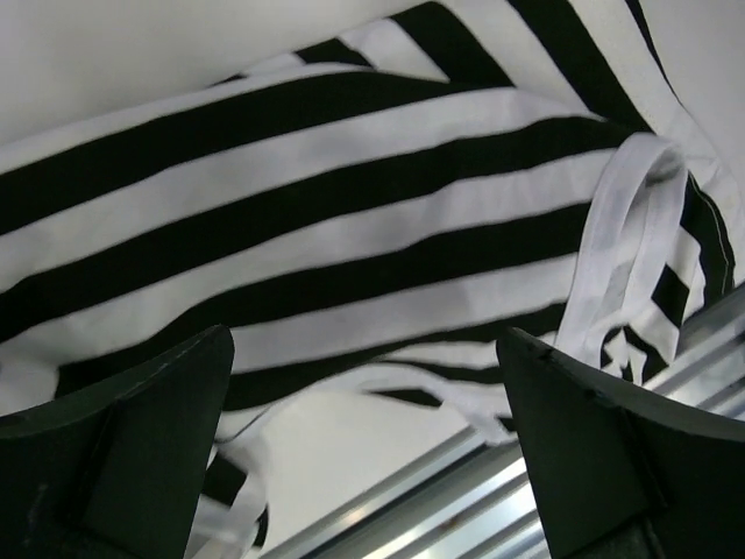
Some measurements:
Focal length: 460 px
end effector advance needed to reach the striped cloth at (x=349, y=233) (centimeters): 5
gripper lateral delta to the white strap at (x=598, y=245) (centimeters; use signs: + is right): 9
sensor-to-white strap at (x=598, y=245) distance (centimeters): 17
